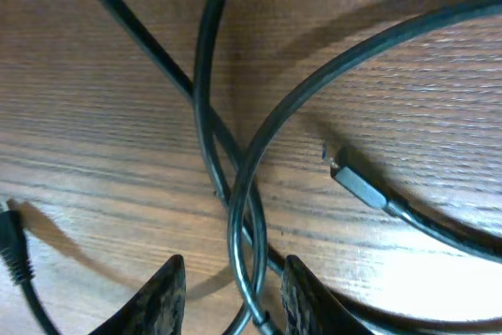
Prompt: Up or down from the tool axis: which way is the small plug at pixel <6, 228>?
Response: down

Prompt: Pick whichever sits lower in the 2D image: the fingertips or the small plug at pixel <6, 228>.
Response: the fingertips

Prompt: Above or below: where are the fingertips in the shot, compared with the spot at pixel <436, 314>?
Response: above

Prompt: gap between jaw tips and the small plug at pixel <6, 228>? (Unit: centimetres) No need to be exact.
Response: approximately 14 centimetres

